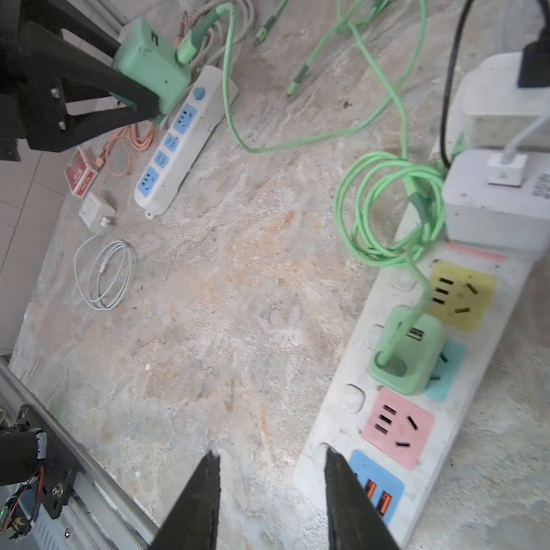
Sideways move to line up with the white power strip at column 200, row 115, please. [cm]

Left by 9.7 centimeters

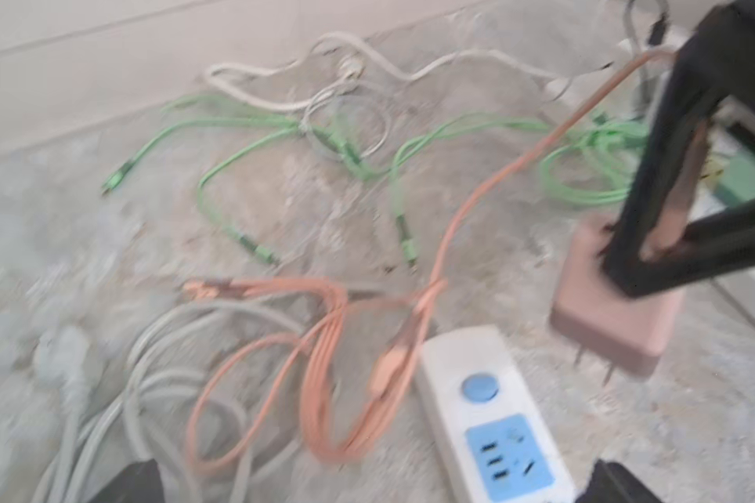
Sideways move to line up with the small power strip at column 510, row 478, please. [cm]

Right by 6.4 centimeters

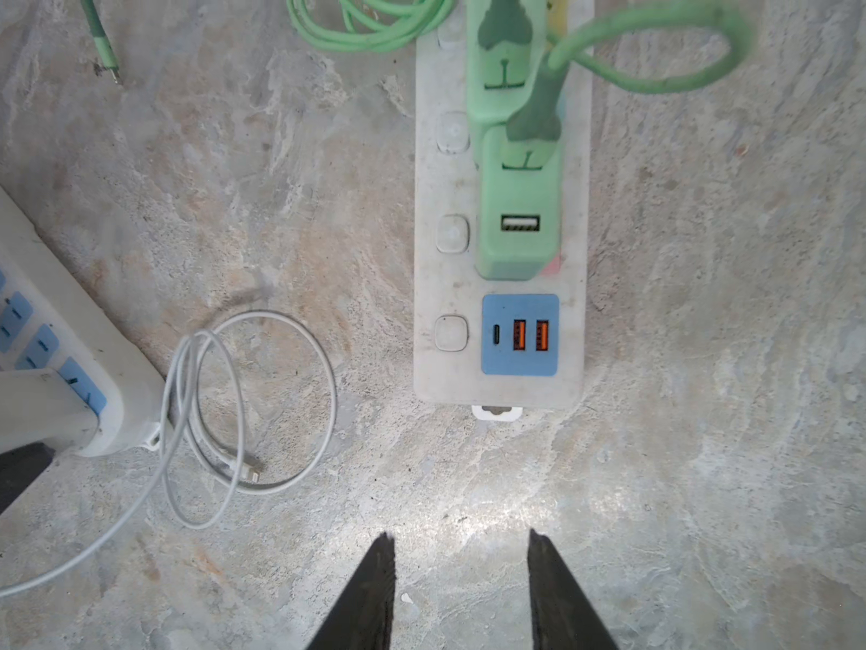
Sideways move to line up with the long power strip at column 44, row 326, please. [cm]

Left by 25.4 centimeters

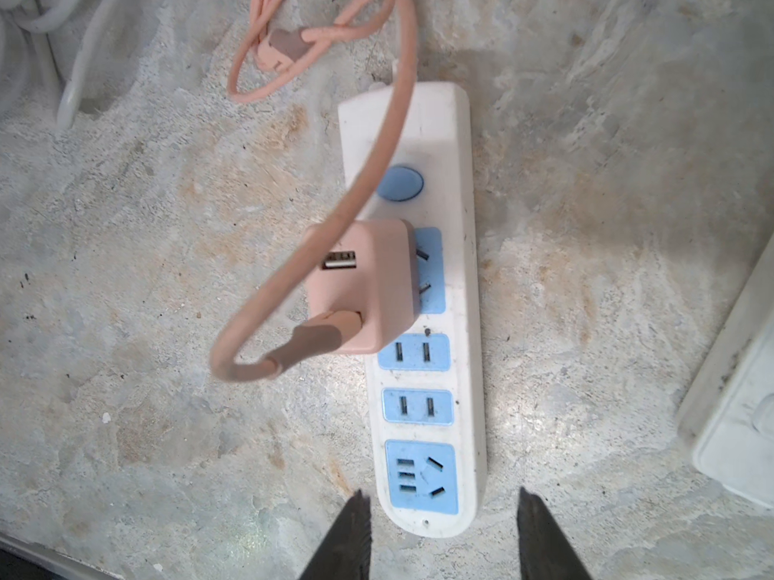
Sideways move to line up with the white power strip at column 426, row 372, please. [cm]

Left by 1.0 centimeters

